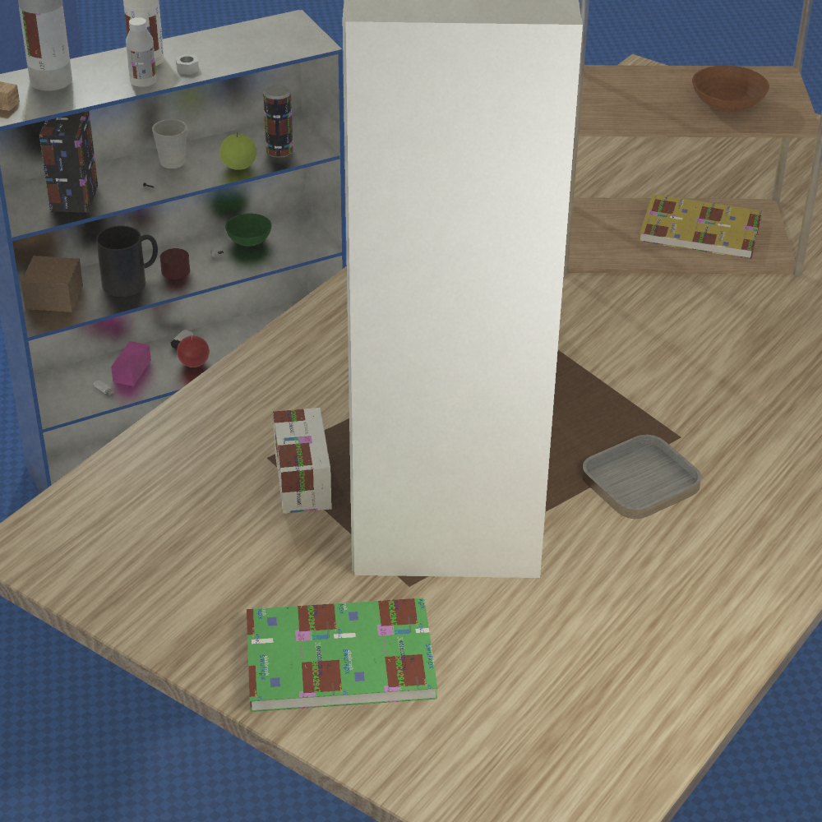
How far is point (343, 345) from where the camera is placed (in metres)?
2.55

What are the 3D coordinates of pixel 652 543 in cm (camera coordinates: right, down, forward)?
(30.8, 17.0, 222.9)

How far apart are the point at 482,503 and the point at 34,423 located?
1600mm

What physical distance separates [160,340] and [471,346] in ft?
5.98

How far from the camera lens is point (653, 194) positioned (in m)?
2.84

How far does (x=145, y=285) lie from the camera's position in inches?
135.26

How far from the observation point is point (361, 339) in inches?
76.70

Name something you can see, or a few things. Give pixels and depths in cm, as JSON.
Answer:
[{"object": "bowl", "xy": [730, 87], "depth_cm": 264.2}, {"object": "book", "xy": [700, 226], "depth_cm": 276.8}]

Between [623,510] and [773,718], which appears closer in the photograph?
[623,510]

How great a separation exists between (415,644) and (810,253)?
3.502ft

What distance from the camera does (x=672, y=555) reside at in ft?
7.26

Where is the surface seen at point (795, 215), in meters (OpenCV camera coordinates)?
(0.625, -0.318, 2.837)

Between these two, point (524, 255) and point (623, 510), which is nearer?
point (524, 255)

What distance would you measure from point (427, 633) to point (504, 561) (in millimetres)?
150

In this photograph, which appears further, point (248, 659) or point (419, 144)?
point (248, 659)

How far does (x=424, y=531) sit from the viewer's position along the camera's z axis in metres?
2.13

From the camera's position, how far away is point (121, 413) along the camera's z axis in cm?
374.8

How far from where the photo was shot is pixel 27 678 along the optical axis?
324.3 centimetres
